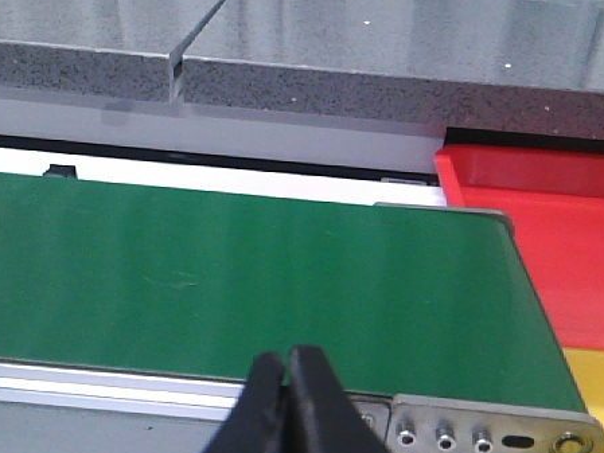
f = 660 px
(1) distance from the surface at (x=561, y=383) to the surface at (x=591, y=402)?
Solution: 10.0 centimeters.
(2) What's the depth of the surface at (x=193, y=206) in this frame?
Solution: 36.5 centimeters.
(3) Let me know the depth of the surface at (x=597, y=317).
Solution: 41.9 centimeters.
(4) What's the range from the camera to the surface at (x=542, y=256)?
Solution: 47.7 centimeters.
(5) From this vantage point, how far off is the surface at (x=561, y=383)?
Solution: 26.7 centimeters.
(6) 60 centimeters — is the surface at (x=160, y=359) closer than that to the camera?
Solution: Yes.
